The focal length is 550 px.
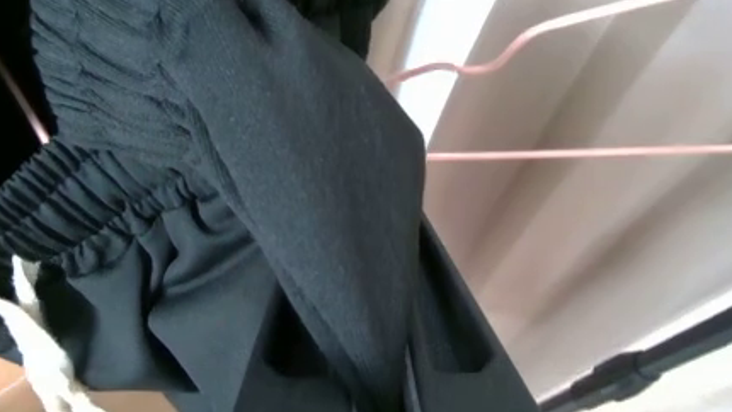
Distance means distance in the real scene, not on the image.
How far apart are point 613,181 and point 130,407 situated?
1.02 meters

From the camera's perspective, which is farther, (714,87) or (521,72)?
(521,72)

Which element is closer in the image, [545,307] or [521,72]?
[521,72]

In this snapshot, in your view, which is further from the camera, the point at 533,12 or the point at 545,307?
the point at 545,307

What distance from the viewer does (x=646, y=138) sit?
1.806 ft

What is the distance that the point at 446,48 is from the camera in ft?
2.32

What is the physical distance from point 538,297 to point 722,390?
257 millimetres

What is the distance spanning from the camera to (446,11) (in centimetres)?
67.9

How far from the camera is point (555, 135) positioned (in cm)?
67.8

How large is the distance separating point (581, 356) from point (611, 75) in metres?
0.42

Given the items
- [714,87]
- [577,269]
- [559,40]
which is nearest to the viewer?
[714,87]

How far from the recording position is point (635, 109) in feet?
1.73

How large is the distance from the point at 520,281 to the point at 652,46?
0.42 meters

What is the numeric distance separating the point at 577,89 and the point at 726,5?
0.21 meters

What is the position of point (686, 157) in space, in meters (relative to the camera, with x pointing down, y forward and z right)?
(-0.047, 0.566, 0.312)

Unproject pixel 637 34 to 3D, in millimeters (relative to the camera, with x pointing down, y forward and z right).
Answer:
(-153, 517, 241)

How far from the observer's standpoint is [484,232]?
89.3 centimetres

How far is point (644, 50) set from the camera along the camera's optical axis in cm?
49.5

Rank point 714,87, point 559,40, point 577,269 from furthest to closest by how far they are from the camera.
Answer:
point 577,269 > point 559,40 > point 714,87

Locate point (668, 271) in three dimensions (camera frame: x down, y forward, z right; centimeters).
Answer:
(7.2, 62.3, 32.6)

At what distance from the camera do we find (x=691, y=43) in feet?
1.50

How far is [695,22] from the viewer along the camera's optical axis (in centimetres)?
44.3

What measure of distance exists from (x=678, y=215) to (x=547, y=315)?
32.7 cm
